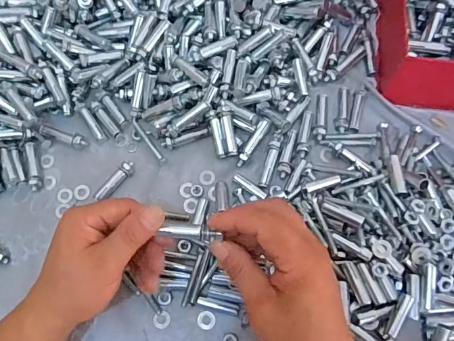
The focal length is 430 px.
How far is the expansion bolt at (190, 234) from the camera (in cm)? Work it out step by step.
Opposite edges: (159, 229), (222, 237)
Physical span ~ 5.0 cm
Span in pixels = sqrt((222 - 159)**2 + (237 - 229)**2) = 64 px
Distance = focal length * physical span / span in pixels = 430 * 5.0 / 64 = 33.6 cm
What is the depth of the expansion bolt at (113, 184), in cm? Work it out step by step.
Opposite edges: (131, 162), (97, 201)
Physical span ~ 5.4 cm
Span in pixels = sqrt((131 - 97)**2 + (201 - 162)**2) = 52 px
Distance = focal length * physical span / span in pixels = 430 * 5.4 / 52 = 44.7 cm
